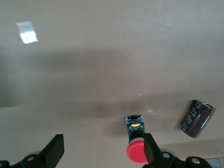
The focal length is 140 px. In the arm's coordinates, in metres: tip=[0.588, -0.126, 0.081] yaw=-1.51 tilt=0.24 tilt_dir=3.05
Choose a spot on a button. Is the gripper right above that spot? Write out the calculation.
Button: pixel (136, 152)
Where the gripper would land: (109, 103)
Error right in the picture ≈ 0.042 m
Error up in the picture ≈ -0.040 m
Picture right, in the arm's axes = (cos(yaw), sin(yaw)) = (cos(-1.51), sin(-1.51)) = (0.061, -0.998)
Picture up, in the arm's axes = (-sin(yaw), cos(yaw)) = (0.998, 0.061)
Move = error right · picture right + error up · picture up = 0.042 · (0.061, -0.998) + (-0.040) · (0.998, 0.061) = (-0.037, -0.044) m
Target = tip + move = (0.588, -0.126) + (-0.037, -0.044) = (0.551, -0.170) m
Distance to move = √((-0.037)² + (-0.044)²) = 0.057 m
Lined up (within 0.02 m)? 0.057 ≥ 0.02, so no
